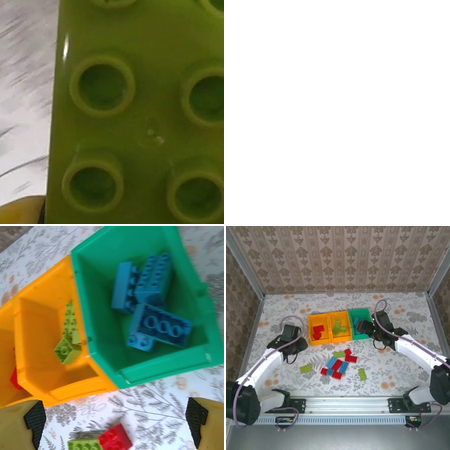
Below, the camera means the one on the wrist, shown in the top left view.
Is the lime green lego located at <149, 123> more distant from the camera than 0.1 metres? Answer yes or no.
No
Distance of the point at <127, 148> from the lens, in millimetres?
78 millimetres
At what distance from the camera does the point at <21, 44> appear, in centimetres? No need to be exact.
18 centimetres
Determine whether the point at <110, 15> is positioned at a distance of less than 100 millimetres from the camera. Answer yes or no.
Yes
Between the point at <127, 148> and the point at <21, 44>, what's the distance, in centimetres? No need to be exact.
12 centimetres
